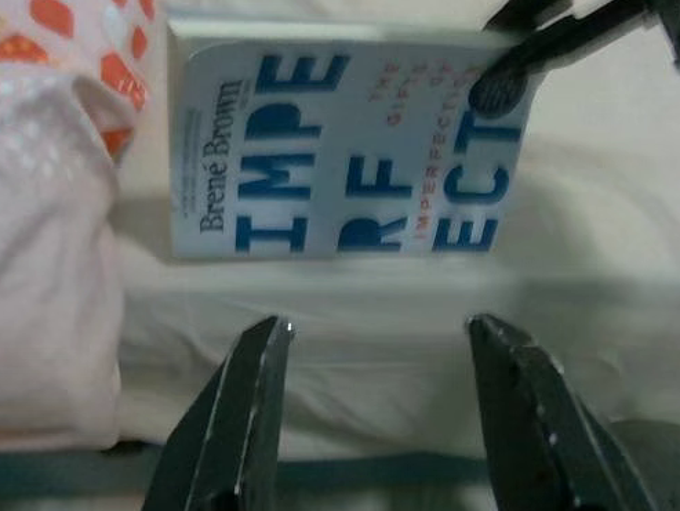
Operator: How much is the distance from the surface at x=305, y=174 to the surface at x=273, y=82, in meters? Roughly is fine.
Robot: 0.06 m
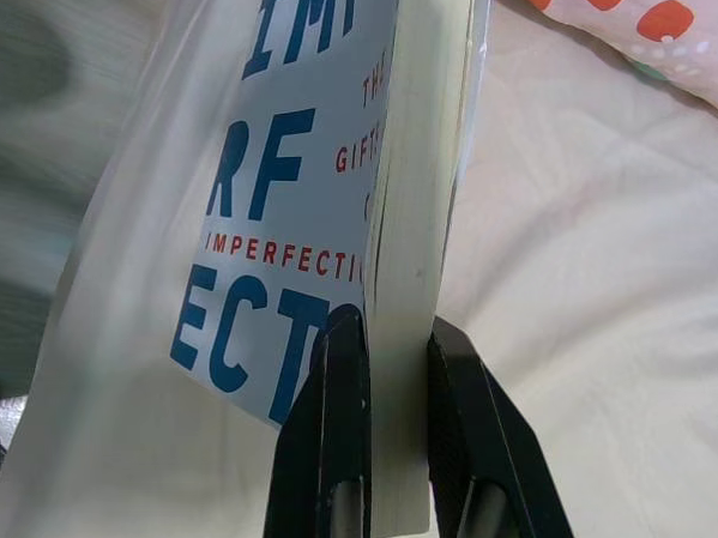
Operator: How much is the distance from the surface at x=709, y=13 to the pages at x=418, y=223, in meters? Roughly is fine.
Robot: 0.25 m
